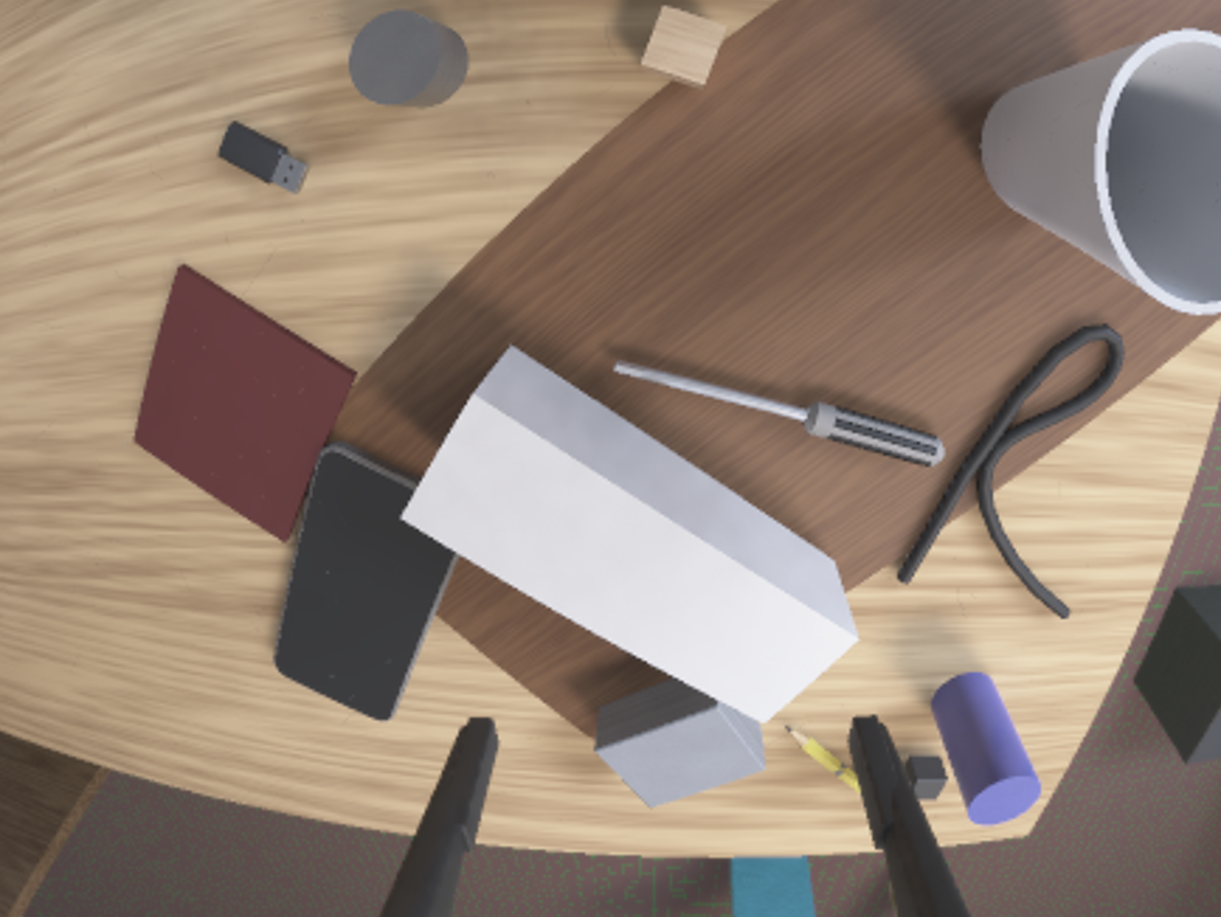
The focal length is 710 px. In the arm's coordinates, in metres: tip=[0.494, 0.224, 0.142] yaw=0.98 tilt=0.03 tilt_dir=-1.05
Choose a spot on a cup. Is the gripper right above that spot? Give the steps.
Cup: pixel (1166, 167)
Where the gripper would land: (677, 441)
Offset right in the picture ≈ 0.161 m
Offset up in the picture ≈ 0.120 m
Picture right, in the arm's axes = (cos(yaw), sin(yaw)) = (cos(0.98), sin(0.98)) = (0.557, 0.830)
Picture up, in the arm's axes = (-sin(yaw), cos(yaw)) = (-0.830, 0.557)
Move = offset right * picture right + offset up * picture up = 0.161 * (0.557, 0.830) + 0.120 * (-0.830, 0.557) = (-0.010, 0.200) m
New position = tip + move = (0.494, 0.224) + (-0.010, 0.200) = (0.484, 0.424) m
Distance to move = sqrt((-0.010)^2 + 0.200^2) = 0.200 m
Lined up (within 0.02 m)? 0.200 >= 0.02, so no
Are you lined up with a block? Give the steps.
Block: pixel (631, 541)
Where the gripper would land: (677, 441)
Offset right in the picture ≈ -0.015 m
Offset up in the picture ≈ -0.012 m
Picture right, in the arm's axes = (cos(yaw), sin(yaw)) = (cos(0.98), sin(0.98)) = (0.557, 0.830)
Picture up, in the arm's axes = (-sin(yaw), cos(yaw)) = (-0.830, 0.557)
Move = offset right * picture right + offset up * picture up = -0.015 * (0.557, 0.830) + (-0.012) * (-0.830, 0.557) = (0.002, -0.019) m
New position = tip + move = (0.494, 0.224) + (0.002, -0.019) = (0.496, 0.205) m
Distance to move = sqrt(0.002^2 + (-0.019)^2) = 0.019 m
Lined up (within 0.02 m)? 0.019 < 0.02, so yes
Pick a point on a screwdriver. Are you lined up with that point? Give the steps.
Screwdriver: pixel (814, 417)
Where the gripper would land: (677, 441)
Offset right in the picture ≈ 0.049 m
Offset up in the picture ≈ 0.015 m
Picture right, in the arm's axes = (cos(yaw), sin(yaw)) = (cos(0.98), sin(0.98)) = (0.557, 0.830)
Picture up, in the arm's axes = (-sin(yaw), cos(yaw)) = (-0.830, 0.557)
Move = offset right * picture right + offset up * picture up = 0.049 * (0.557, 0.830) + 0.015 * (-0.830, 0.557) = (0.015, 0.049) m
New position = tip + move = (0.494, 0.224) + (0.015, 0.049) = (0.509, 0.273) m
Distance to move = sqrt(0.015^2 + 0.049^2) = 0.051 m
Lined up (within 0.02 m)? 0.051 >= 0.02, so no
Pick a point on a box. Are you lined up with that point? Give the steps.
Box: pixel (676, 741)
Where the gripper would land: (677, 441)
Offset right in the picture ≈ -0.001 m
Offset up in the picture ≈ -0.132 m
Picture right, in the arm's axes = (cos(yaw), sin(yaw)) = (cos(0.98), sin(0.98)) = (0.557, 0.830)
Picture up, in the arm's axes = (-sin(yaw), cos(yaw)) = (-0.830, 0.557)
Move = offset right * picture right + offset up * picture up = -0.001 * (0.557, 0.830) + (-0.132) * (-0.830, 0.557) = (0.109, -0.074) m
New position = tip + move = (0.494, 0.224) + (0.109, -0.074) = (0.603, 0.150) m
Distance to move = sqrt(0.109^2 + (-0.074)^2) = 0.132 m
Lined up (within 0.02 m)? 0.132 >= 0.02, so no
